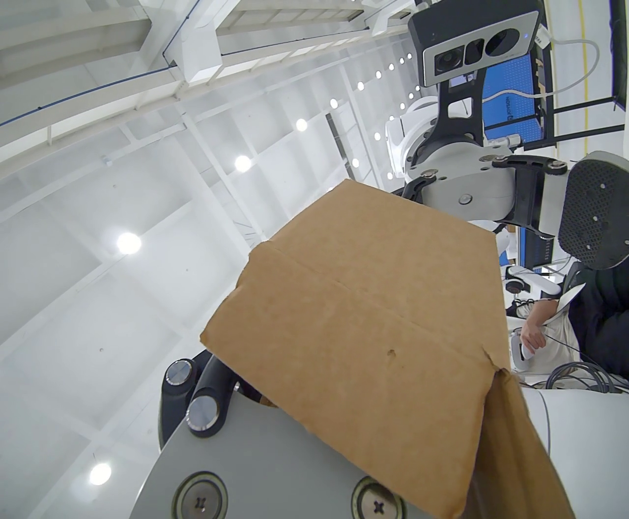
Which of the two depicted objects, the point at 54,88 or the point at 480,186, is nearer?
the point at 480,186

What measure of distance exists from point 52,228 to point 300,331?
3.93 metres

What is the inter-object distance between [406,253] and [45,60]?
4.36 m

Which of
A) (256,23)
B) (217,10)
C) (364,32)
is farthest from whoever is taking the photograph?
(364,32)

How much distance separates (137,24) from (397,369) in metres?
4.60

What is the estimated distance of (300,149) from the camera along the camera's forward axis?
16.082ft

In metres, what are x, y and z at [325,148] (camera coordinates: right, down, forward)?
(0.624, -2.368, 5.317)

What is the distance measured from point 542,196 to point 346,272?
139 mm

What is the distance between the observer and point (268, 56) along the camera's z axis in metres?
3.78

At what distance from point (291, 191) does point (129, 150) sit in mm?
2667

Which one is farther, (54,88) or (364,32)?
(364,32)

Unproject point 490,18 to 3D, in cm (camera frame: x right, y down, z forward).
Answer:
(10.4, -12.4, 10.6)

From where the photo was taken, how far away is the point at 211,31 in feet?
9.24

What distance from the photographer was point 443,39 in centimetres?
11.7

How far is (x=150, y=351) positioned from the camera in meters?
3.28

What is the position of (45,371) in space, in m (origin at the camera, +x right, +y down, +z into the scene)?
(-2.929, 1.393, 2.611)

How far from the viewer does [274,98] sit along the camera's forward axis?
176.38 inches

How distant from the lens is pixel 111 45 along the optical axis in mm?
2891

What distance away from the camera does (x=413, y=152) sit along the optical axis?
0.22 metres

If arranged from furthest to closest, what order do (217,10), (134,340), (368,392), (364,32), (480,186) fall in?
(364,32), (134,340), (217,10), (480,186), (368,392)

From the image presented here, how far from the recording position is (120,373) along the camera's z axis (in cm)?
306.0

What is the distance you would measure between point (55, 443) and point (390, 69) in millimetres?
10170
